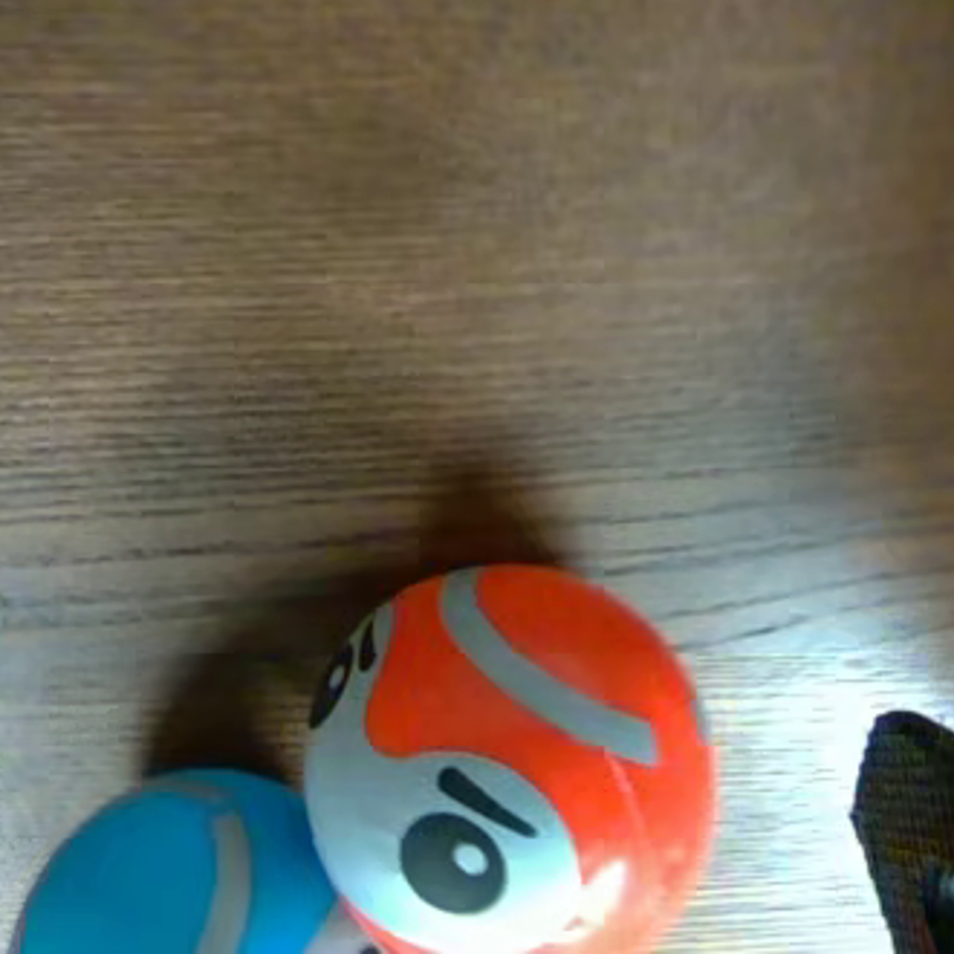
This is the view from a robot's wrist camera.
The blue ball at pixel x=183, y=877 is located 2.2 inches from the end effector's fingertips.
